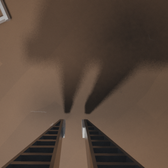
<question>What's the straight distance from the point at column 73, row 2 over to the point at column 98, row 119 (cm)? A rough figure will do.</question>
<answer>11 cm</answer>
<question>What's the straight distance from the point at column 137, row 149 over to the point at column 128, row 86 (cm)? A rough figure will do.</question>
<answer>7 cm</answer>
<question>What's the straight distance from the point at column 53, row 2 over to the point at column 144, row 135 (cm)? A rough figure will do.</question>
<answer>16 cm</answer>
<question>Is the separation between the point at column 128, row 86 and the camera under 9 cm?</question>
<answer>no</answer>
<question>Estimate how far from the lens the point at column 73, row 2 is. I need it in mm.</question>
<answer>141 mm</answer>
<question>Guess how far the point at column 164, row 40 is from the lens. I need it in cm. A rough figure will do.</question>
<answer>15 cm</answer>
